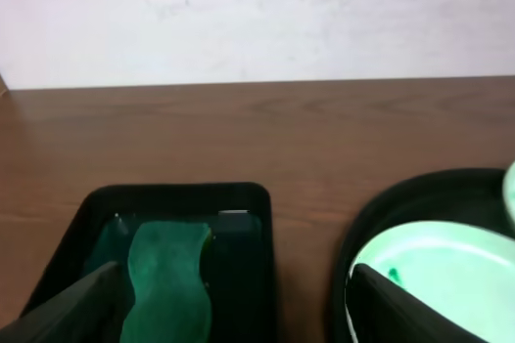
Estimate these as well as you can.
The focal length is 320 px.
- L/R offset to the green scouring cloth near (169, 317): Left 4.9cm.
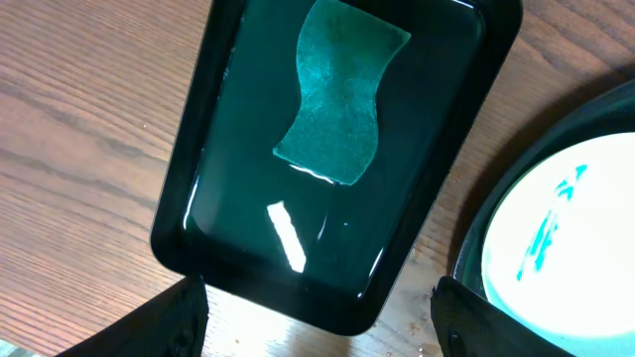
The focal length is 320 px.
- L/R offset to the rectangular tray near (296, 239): Left 2.0cm.
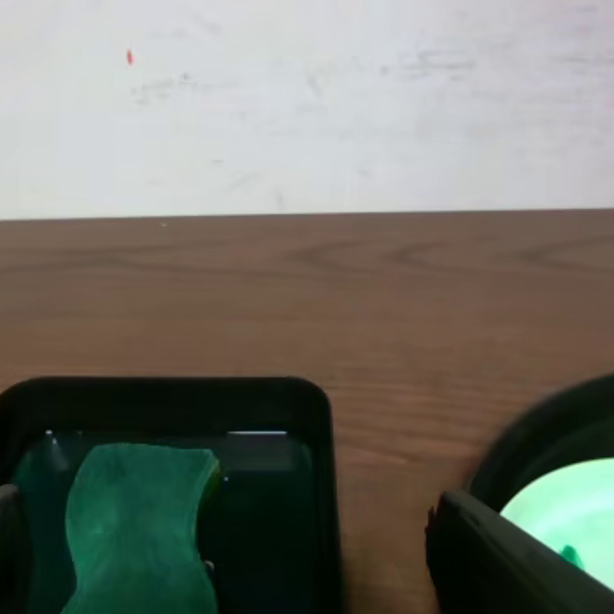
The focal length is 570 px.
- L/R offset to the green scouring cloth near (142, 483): Left 4.1cm.
